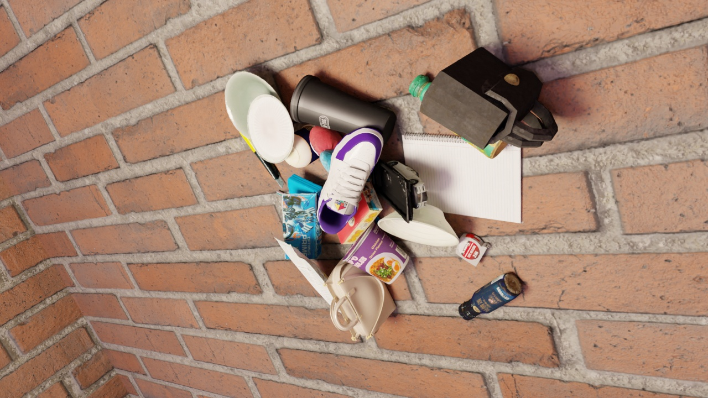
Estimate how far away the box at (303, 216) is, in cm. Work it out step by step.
Endpoints: (301, 177), (302, 253)
Real span ≈ 19.3 cm
Apparent span = √((302 − 301)² + (253 − 177)²) = 76 px
Focal length ≈ 510 px
Distance from the camera = focal length × real span ÷ apparent span = 510 × 19.3 ÷ 76 = 129.5 cm
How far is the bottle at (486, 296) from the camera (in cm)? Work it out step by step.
Endpoints: (459, 315), (520, 279)
Real span ≈ 15.4 cm
Apparent span = √((520 − 459)² + (315 − 279)²) = 71 px
Distance from the camera = focal length × real span ÷ apparent span = 510 × 15.4 ÷ 71 = 110.6 cm
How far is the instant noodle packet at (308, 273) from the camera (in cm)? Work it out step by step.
Endpoints: (275, 238), (330, 304)
Real span ≈ 22.2 cm
Apparent span = √((330 − 275)² + (304 − 238)²) = 86 px
Distance from the camera = focal length × real span ÷ apparent span = 510 × 22.2 ÷ 86 = 131.7 cm
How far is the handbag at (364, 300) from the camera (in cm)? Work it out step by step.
Endpoints: (327, 279), (384, 322)
Real span ≈ 17.4 cm
Apparent span = √((384 − 327)² + (322 − 279)²) = 71 px
Distance from the camera = focal length × real span ÷ apparent span = 510 × 17.4 ÷ 71 = 125.0 cm
